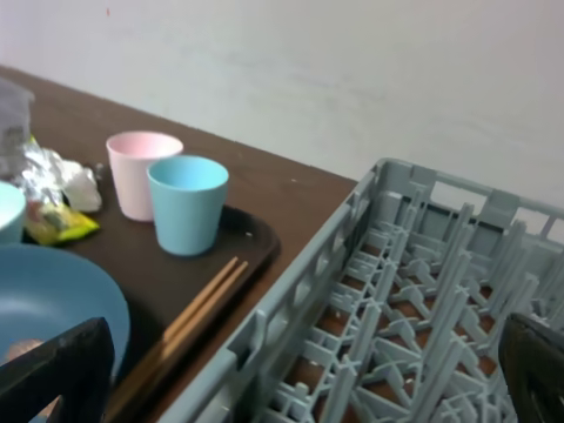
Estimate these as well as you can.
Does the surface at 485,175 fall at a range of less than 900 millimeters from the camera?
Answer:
Yes.
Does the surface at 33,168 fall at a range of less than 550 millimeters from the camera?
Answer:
Yes.
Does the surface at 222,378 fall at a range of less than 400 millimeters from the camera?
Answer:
Yes.
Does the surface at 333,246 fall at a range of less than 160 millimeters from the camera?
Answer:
No.
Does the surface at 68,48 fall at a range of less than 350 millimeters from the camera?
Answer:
No.
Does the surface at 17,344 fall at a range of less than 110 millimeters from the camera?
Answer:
No.
